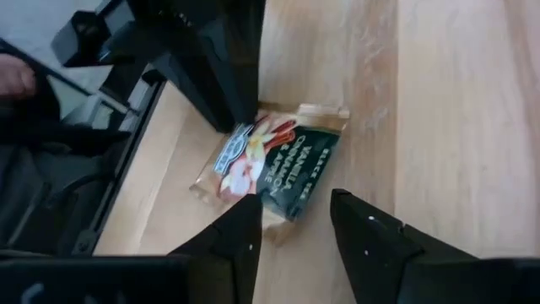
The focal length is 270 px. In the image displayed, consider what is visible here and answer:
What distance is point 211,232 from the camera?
0.071 meters

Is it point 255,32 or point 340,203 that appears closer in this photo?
point 340,203

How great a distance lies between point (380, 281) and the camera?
2.80 inches

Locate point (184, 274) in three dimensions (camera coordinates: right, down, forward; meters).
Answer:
(-0.012, 0.016, 0.036)

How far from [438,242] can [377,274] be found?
0.67 inches

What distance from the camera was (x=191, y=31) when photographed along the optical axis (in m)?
0.144

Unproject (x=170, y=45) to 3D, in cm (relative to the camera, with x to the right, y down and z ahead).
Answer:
(-5.6, -5.9, 14.9)

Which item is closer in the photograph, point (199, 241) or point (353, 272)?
point (199, 241)

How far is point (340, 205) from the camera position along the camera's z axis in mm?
97

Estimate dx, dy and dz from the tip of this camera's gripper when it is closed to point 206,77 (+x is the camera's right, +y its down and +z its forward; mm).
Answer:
(-48, -62, 45)

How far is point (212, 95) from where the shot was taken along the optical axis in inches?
6.03

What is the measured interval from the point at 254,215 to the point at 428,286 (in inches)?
1.91

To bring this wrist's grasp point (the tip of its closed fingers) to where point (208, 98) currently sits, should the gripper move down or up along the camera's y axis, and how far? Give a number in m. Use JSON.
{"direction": "up", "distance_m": 0.049}

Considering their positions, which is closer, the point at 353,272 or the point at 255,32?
the point at 353,272

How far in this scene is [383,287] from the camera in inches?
2.73

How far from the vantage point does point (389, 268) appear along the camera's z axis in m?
0.066

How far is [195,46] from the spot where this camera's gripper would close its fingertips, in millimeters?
103

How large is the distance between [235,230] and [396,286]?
0.041m

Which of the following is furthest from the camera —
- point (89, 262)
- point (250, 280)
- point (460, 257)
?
point (250, 280)

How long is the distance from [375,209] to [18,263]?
83mm

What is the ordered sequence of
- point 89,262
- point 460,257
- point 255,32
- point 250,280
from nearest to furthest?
point 89,262 < point 460,257 < point 250,280 < point 255,32

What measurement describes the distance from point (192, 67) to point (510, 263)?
0.502 ft

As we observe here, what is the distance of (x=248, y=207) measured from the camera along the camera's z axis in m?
0.088

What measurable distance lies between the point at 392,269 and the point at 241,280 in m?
0.036

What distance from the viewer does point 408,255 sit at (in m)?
0.060

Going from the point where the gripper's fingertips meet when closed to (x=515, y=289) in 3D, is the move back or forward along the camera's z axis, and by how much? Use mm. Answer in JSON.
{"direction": "back", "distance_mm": 71}

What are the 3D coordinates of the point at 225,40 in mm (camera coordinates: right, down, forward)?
(-23, -56, 136)
